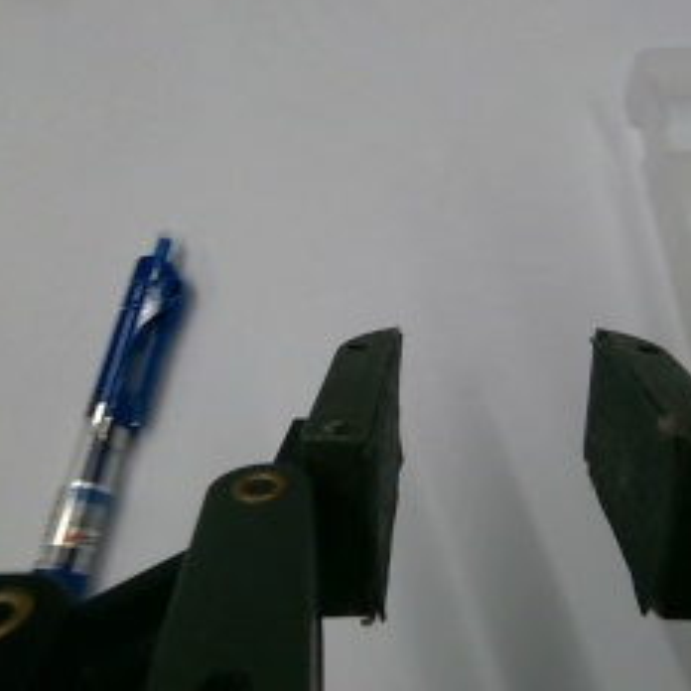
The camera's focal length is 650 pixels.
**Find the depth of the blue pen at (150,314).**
It's 180 mm away.

